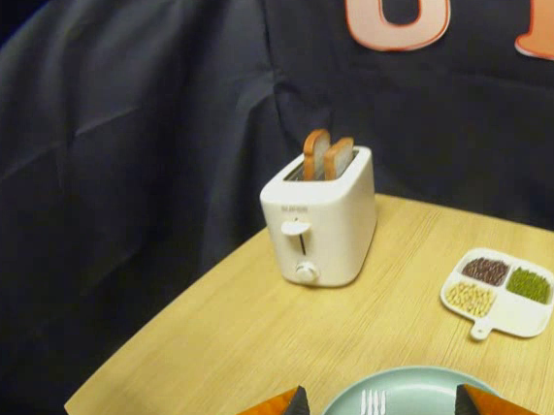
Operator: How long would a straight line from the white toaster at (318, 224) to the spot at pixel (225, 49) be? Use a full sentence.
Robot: The straight-line distance between the white toaster at (318, 224) and the spot at pixel (225, 49) is 0.689 metres.
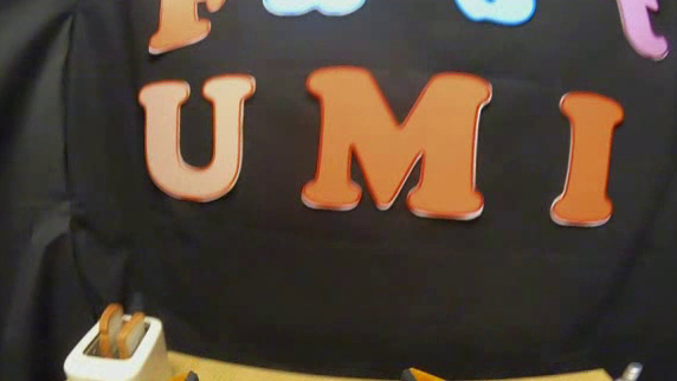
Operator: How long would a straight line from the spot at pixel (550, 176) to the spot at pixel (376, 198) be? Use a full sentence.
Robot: The straight-line distance between the spot at pixel (550, 176) and the spot at pixel (376, 198) is 0.345 metres.
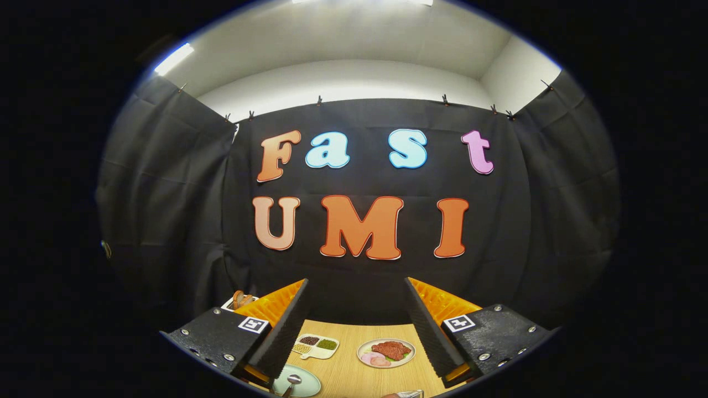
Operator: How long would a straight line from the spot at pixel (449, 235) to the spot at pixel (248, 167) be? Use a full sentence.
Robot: The straight-line distance between the spot at pixel (449, 235) and the spot at pixel (248, 167) is 1.096 metres.
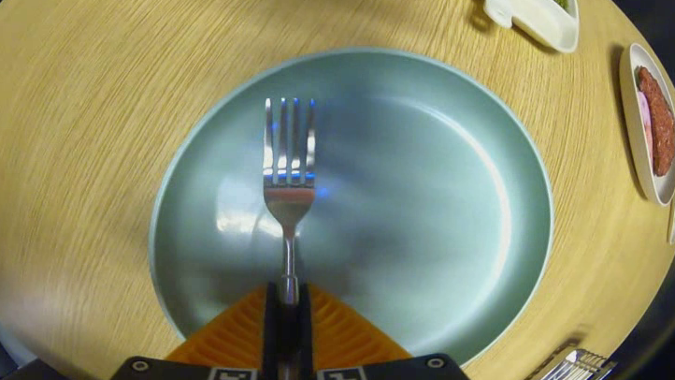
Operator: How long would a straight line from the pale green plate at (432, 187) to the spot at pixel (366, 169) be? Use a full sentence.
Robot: The straight-line distance between the pale green plate at (432, 187) and the spot at pixel (366, 169) is 0.039 metres.
